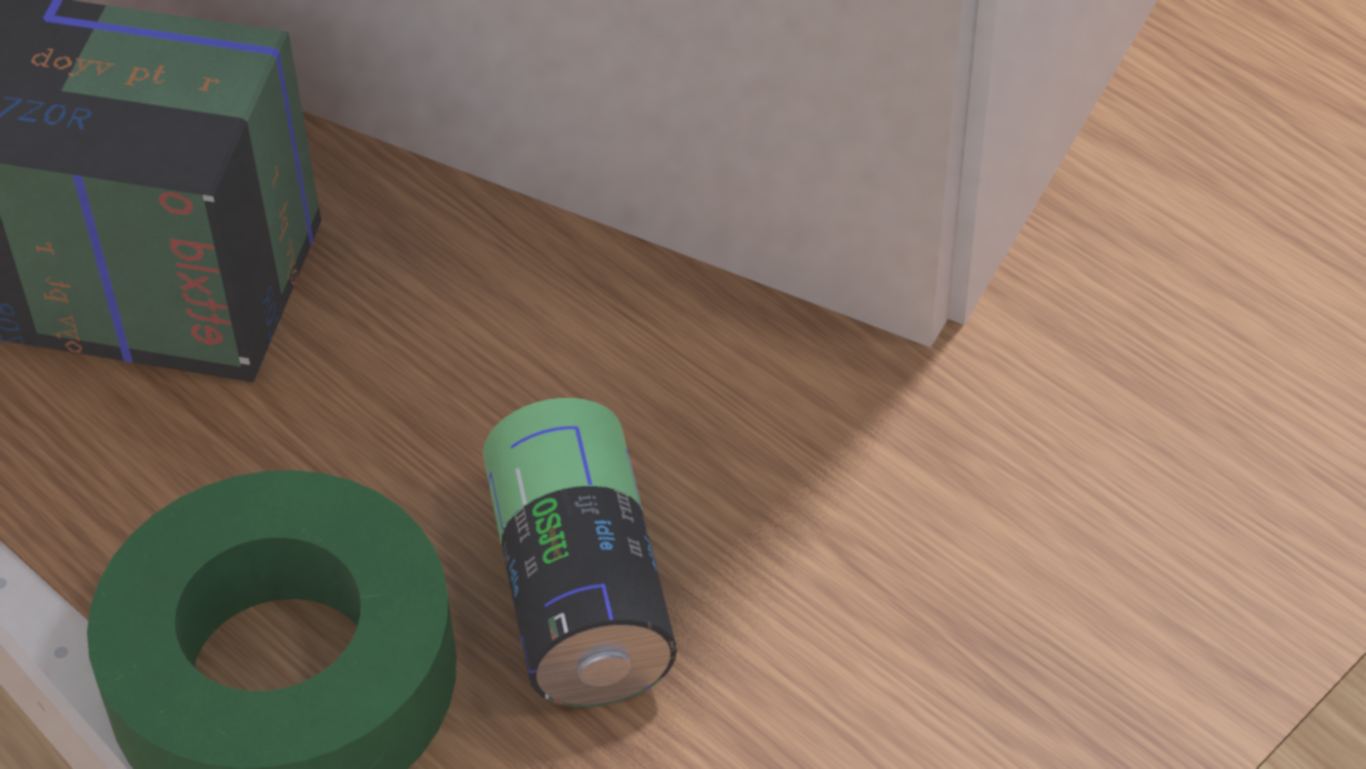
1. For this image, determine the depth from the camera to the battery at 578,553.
About 0.454 m.
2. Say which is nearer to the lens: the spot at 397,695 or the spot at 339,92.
The spot at 397,695.
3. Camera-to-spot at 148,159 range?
About 0.477 m.
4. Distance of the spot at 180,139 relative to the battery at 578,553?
About 0.107 m.
